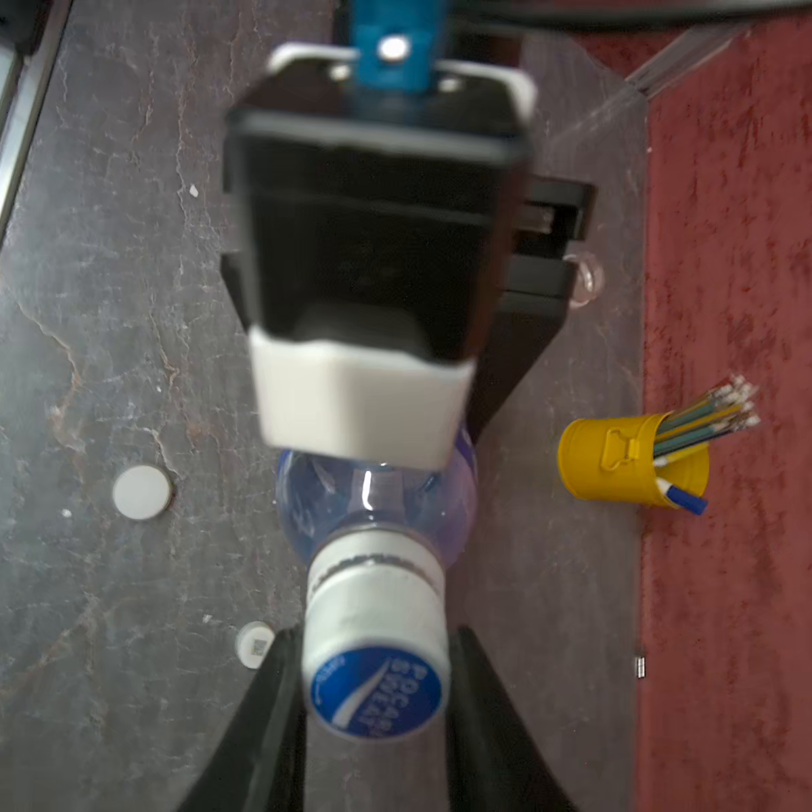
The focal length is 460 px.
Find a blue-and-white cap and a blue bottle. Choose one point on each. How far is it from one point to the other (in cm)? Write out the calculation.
Blue-and-white cap: pixel (374, 664), depth ≈ 8.0 cm
Blue bottle: pixel (333, 494), depth ≈ 11.5 cm
Offset across the image ≈ 2.3 cm
Depth offset = 11.5 - 8.0 = 3.5 cm
Straight-line distance = sqrt(offset across the image^2 + depth offset^2) = sqrt(2.3^2 + 3.5^2) = 4.2 cm
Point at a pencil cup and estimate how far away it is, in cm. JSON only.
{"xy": [604, 449], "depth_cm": 48.3}
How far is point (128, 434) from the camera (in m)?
0.35
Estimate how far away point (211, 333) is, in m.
0.38
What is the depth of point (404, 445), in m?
0.07
